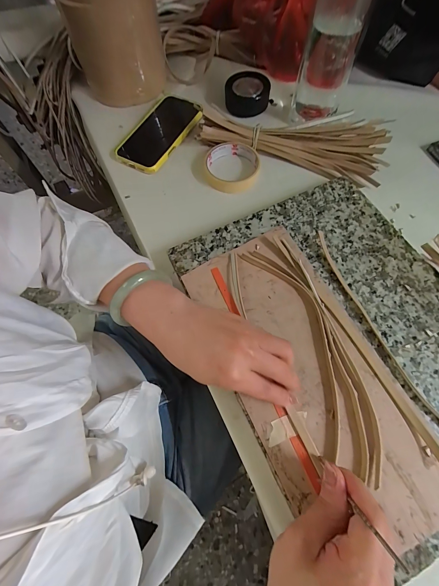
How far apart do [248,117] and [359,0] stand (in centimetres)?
19.8

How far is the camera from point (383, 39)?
45.1 centimetres

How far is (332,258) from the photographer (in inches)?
12.89

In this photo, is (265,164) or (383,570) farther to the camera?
(265,164)

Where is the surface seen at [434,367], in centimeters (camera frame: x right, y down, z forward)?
(22.4, 7.7, 27.6)

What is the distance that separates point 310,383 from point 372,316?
10.6cm

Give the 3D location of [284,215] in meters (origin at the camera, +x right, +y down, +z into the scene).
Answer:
(0.087, -0.103, 0.353)

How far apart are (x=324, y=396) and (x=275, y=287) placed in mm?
126

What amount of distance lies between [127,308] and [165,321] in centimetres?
3.9

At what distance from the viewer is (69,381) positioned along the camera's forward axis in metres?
0.23

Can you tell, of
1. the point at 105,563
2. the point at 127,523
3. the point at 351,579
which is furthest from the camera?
the point at 127,523

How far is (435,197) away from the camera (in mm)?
379

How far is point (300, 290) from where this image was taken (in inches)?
12.18

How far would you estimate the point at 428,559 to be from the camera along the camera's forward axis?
21.7 centimetres

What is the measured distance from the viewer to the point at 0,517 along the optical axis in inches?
6.22

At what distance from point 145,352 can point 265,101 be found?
45.1 centimetres

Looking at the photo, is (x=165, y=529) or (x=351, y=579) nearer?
(x=351, y=579)

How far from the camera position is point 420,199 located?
1.243ft

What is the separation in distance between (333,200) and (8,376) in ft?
1.31

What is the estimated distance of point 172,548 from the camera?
0.31 meters

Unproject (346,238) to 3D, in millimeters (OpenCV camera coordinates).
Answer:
(163, -70, 339)

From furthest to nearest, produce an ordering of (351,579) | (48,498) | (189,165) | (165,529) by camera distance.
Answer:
(189,165)
(165,529)
(48,498)
(351,579)

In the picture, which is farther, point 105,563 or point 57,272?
point 57,272
